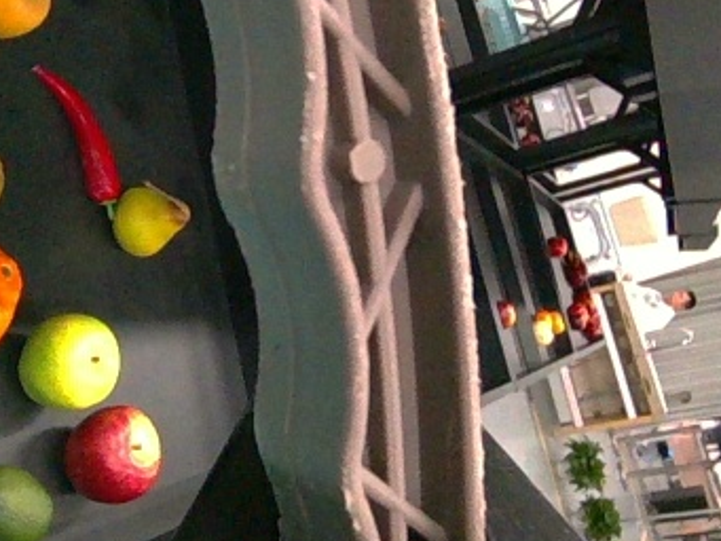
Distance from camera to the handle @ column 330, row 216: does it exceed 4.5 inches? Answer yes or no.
no

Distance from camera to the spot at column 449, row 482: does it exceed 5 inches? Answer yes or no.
no

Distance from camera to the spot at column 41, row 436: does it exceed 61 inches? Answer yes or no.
no

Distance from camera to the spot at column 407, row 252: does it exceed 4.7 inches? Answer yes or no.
no

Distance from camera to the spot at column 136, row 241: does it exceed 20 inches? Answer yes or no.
yes

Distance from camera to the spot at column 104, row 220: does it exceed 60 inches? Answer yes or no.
no

